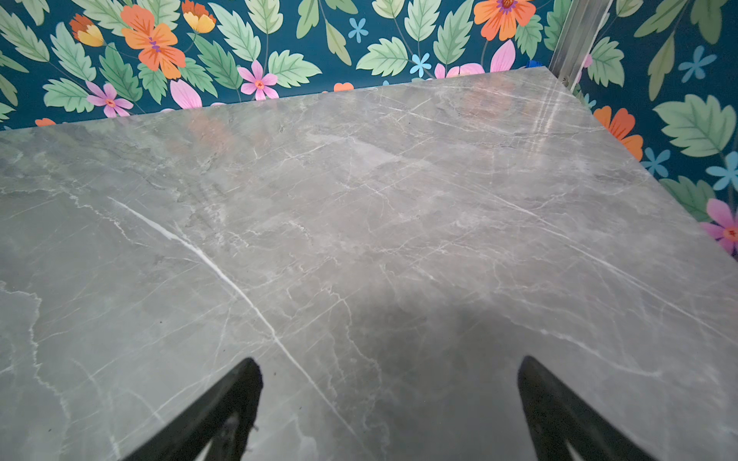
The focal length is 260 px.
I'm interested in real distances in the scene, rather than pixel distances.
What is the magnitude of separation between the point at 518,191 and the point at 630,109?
0.710 ft

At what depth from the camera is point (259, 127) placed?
34.2 centimetres

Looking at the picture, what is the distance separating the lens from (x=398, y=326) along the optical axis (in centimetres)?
17.4

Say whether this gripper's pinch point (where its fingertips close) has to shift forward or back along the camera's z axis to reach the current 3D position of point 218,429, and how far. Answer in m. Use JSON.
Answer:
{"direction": "back", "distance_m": 0.020}

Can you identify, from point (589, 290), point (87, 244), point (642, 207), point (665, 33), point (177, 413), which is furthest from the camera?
point (665, 33)

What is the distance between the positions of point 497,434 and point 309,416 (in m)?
0.104

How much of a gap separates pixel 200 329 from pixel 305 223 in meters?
0.106

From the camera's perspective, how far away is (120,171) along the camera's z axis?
12.12 inches

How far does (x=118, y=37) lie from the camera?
1.178ft

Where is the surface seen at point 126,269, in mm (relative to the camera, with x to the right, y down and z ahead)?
(-222, 37, 221)

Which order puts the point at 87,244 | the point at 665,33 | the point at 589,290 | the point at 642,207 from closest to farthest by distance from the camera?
the point at 589,290 → the point at 642,207 → the point at 87,244 → the point at 665,33

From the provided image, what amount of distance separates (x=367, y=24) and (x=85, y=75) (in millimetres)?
433

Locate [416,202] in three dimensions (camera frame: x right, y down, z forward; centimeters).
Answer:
(3.0, -1.8, 23.9)

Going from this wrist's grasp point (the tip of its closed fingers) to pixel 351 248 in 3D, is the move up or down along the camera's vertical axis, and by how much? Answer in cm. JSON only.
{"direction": "up", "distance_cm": 3.1}

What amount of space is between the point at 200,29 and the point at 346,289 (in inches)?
16.04

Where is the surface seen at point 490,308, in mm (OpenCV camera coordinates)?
(72, 55, 176)

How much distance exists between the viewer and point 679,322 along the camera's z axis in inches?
6.31

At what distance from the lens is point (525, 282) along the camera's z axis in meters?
0.185

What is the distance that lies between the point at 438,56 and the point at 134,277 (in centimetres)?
43.5

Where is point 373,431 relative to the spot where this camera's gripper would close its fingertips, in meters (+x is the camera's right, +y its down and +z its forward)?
(-0.005, 0.057, 0.047)

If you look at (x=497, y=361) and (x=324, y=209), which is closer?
(x=497, y=361)

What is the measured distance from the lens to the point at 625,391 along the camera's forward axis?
5.60 inches

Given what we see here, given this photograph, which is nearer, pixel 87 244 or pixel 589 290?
pixel 589 290

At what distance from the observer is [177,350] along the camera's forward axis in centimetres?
17.7

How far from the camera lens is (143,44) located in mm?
366

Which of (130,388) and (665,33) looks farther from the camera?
(665,33)

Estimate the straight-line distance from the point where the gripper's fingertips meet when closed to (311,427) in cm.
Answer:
8.7
